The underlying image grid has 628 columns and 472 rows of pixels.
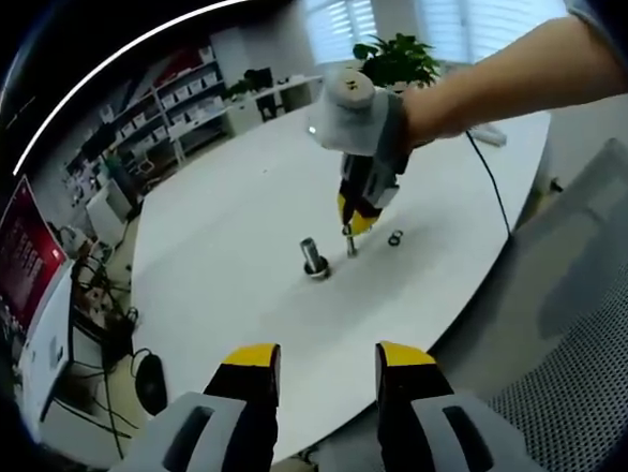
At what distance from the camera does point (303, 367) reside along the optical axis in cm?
24.4

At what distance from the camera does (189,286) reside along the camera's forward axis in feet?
1.279

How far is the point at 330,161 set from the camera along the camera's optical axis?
58.9 cm

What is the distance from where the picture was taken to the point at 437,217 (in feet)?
1.175

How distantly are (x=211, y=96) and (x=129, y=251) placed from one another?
3.757 meters

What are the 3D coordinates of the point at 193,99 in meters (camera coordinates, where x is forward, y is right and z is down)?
(3.842, -2.700, -3.043)

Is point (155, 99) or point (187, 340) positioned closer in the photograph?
point (187, 340)

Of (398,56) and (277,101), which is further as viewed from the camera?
(277,101)

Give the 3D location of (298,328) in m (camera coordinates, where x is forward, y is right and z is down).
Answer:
(0.284, -0.021, 0.123)

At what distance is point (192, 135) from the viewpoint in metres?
4.204

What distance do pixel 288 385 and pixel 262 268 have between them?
0.200m

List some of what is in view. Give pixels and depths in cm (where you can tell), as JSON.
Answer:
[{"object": "table", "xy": [235, 197], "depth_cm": 57.8}, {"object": "stud", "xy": [348, 240]}]

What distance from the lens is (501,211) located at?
1.063 ft

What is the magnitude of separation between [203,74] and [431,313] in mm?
5627

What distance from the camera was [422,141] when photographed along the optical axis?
19.8cm

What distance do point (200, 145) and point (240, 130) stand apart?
7.773 feet

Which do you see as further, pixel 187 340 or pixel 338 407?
pixel 187 340

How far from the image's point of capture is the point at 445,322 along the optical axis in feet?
0.768
